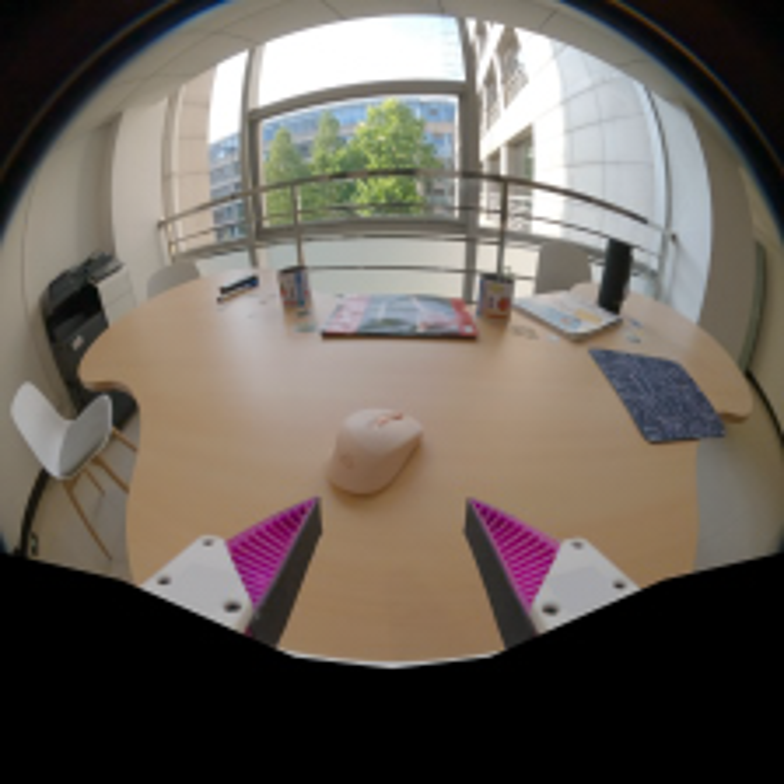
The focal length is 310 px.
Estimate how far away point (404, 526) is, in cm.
24.7
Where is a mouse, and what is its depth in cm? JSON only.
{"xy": [372, 446], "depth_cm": 28.0}
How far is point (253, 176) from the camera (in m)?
1.60
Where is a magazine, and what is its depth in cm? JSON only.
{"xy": [358, 313], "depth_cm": 60.2}
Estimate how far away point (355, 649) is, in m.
0.16
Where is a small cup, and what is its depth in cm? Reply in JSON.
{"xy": [495, 292], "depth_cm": 54.1}
